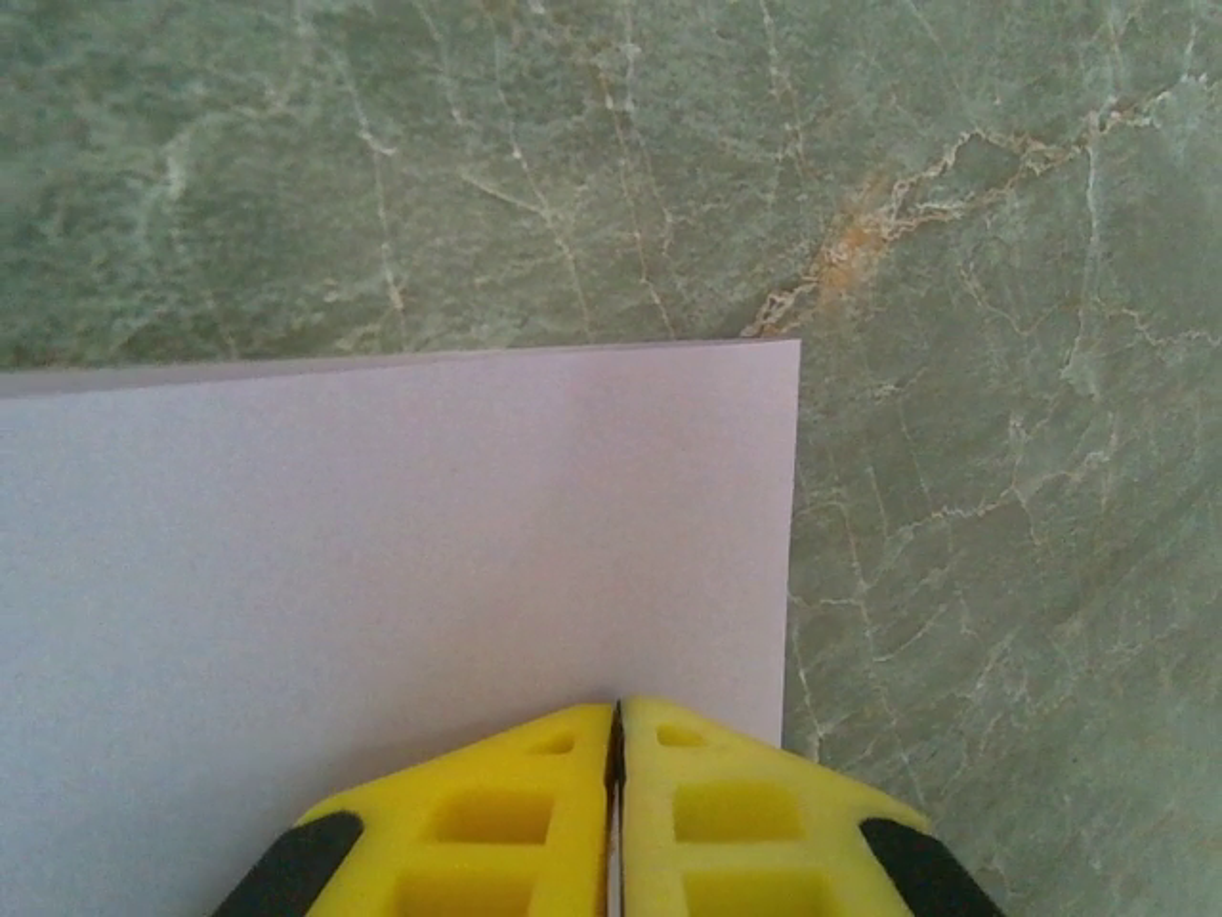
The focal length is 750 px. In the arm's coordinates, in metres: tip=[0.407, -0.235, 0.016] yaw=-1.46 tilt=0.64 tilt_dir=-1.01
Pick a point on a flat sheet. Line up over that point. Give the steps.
Flat sheet: at (384, 575)
Where the gripper would land: (610, 737)
Gap right in the image ≈ -0.026 m
Gap up in the image ≈ 0.027 m
Image right, in the arm's axes = (cos(yaw), sin(yaw)) = (cos(-1.46), sin(-1.46)) = (0.111, -0.994)
Image up, in the arm's axes = (-sin(yaw), cos(yaw)) = (0.994, 0.111)
Move = gap right * image right + gap up * image up = -0.026 * (0.111, -0.994) + 0.027 * (0.994, 0.111) = (0.024, 0.029) m
Goal = tip + move = (0.407, -0.235) + (0.024, 0.029) = (0.431, -0.206) m
Distance to move = sqrt(0.024^2 + 0.029^2) = 0.038 m
Lined up before the move (within 0.02 m)? 0.038 >= 0.02, so no
